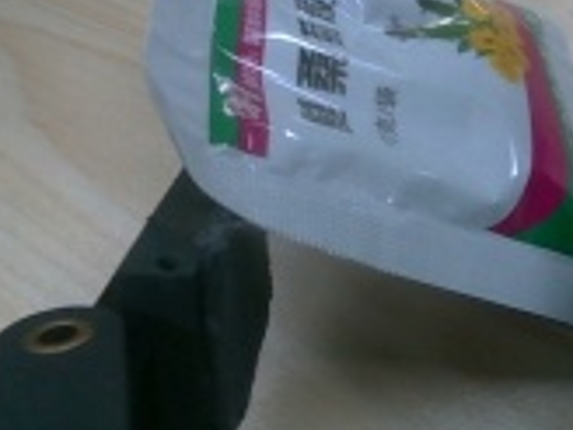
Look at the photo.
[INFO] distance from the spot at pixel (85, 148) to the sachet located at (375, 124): 0.064 m
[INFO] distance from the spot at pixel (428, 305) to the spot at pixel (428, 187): 0.023 m
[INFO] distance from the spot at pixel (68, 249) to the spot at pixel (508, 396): 0.078 m
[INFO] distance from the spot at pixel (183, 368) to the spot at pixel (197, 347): 0.003 m
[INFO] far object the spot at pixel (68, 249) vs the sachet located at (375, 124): the spot at pixel (68, 249)
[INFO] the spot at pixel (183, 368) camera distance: 0.075 m
